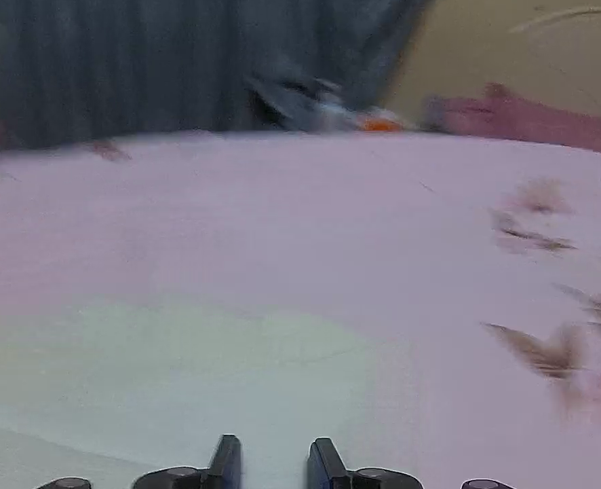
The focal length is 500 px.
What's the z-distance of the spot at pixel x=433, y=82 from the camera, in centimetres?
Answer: 139.4 cm
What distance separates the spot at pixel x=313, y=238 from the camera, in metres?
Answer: 0.276 m
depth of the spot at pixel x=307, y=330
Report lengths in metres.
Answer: 0.215 m
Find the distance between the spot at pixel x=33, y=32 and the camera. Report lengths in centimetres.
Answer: 119.5 cm
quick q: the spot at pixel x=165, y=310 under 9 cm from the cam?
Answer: no
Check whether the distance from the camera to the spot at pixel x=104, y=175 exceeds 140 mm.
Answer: yes
